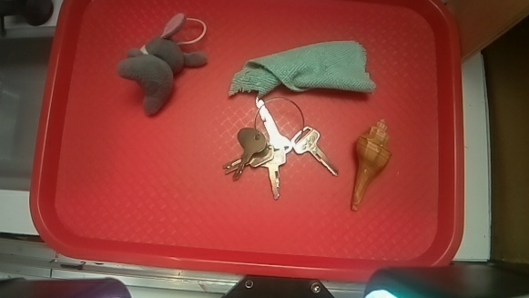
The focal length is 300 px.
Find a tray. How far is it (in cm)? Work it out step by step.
Location: (147, 227)
Opposite edges: (43, 107), (461, 135)
Size in the image = sqrt((461 - 43)^2 + (135 - 107)^2) = 419 px
Actual size: about 41.8 cm
Distance from the camera = focal length * actual size / size in the image = 300 * 41.8 / 419 = 29.9 cm
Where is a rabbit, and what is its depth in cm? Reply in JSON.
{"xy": [153, 65], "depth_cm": 26.6}
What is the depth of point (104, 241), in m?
0.292
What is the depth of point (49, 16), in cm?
31.6
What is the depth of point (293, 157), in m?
0.297
